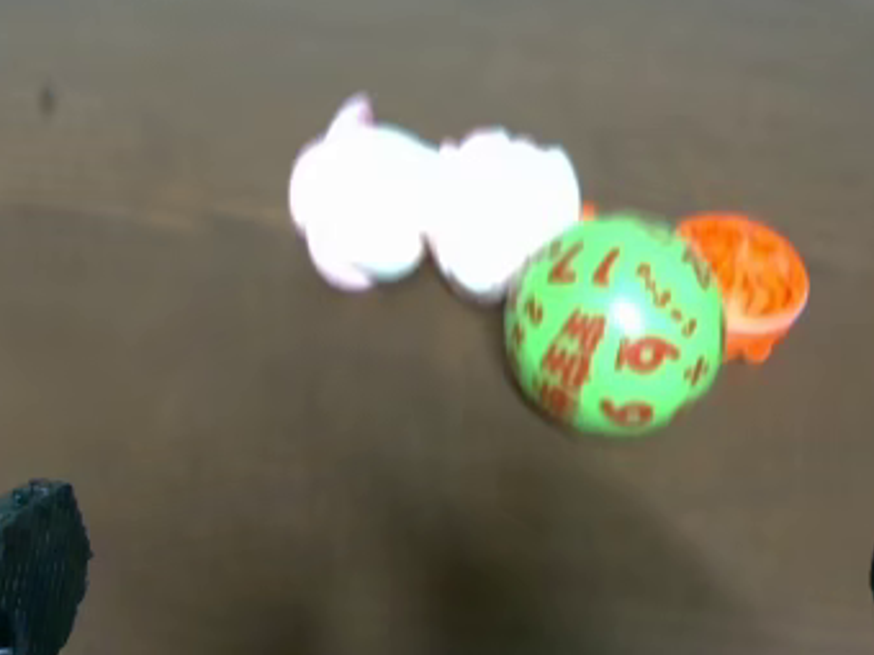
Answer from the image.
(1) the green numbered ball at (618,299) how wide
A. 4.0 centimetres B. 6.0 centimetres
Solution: B. 6.0 centimetres
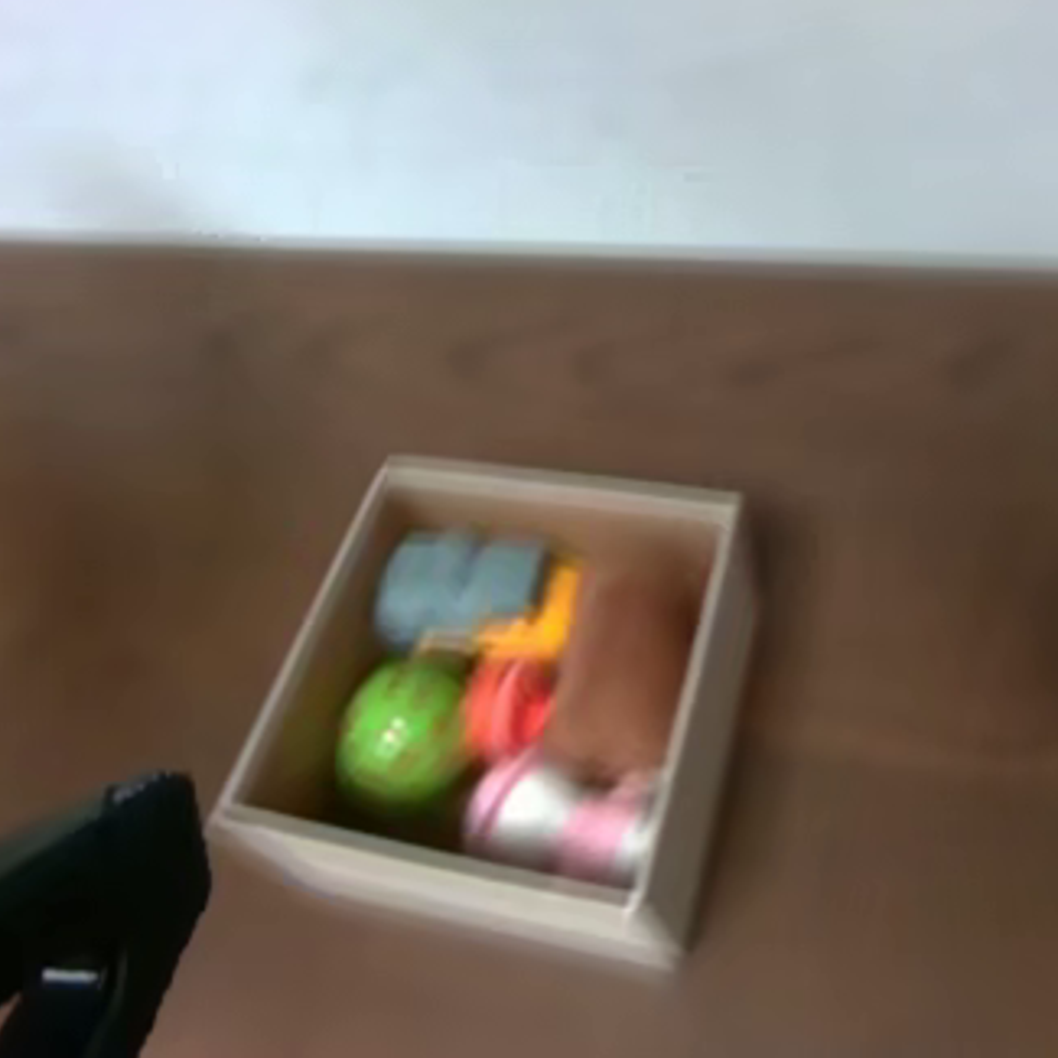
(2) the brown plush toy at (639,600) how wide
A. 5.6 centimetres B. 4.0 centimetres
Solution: A. 5.6 centimetres
